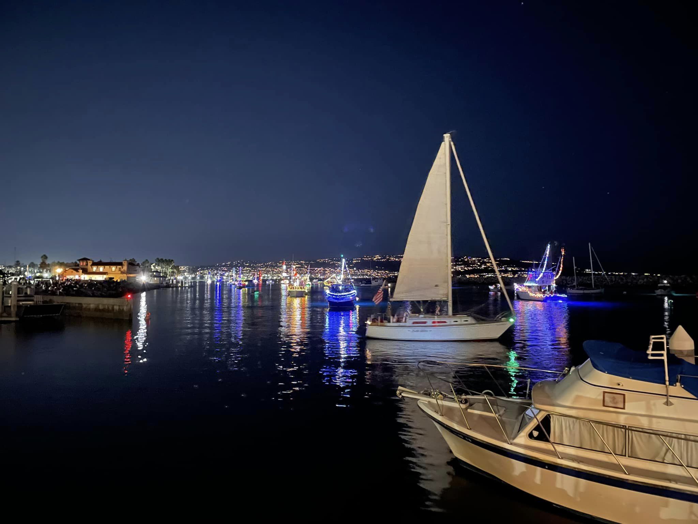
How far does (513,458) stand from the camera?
9.84m

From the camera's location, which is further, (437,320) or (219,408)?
(437,320)

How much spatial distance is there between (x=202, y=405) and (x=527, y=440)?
1334 centimetres

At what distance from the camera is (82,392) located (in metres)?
21.0

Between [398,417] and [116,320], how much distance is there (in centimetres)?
4450

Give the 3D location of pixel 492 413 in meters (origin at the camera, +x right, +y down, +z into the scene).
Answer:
(3.48, 3.66, 11.38)

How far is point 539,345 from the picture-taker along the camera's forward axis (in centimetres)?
3722

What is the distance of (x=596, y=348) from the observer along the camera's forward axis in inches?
431

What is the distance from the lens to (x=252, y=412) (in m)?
17.6

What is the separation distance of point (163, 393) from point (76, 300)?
43349 mm

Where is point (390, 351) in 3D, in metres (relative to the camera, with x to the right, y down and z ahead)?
(2.73, 5.93, 31.00)

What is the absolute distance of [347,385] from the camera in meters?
22.2

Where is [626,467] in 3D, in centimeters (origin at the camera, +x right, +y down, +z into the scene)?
(518, 384, 877)

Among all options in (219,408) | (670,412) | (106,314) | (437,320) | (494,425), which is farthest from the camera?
(106,314)

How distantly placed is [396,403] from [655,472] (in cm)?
1104

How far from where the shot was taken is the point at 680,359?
1034 centimetres

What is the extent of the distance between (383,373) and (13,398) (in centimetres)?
1669

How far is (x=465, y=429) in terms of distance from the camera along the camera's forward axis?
1066 cm

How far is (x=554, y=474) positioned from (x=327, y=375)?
632 inches

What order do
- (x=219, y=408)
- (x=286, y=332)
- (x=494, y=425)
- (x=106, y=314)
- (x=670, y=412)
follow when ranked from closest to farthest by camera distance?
(x=670, y=412) < (x=494, y=425) < (x=219, y=408) < (x=286, y=332) < (x=106, y=314)

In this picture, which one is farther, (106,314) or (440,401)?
(106,314)

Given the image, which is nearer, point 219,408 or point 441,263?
point 219,408

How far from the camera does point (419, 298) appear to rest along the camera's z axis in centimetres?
3388
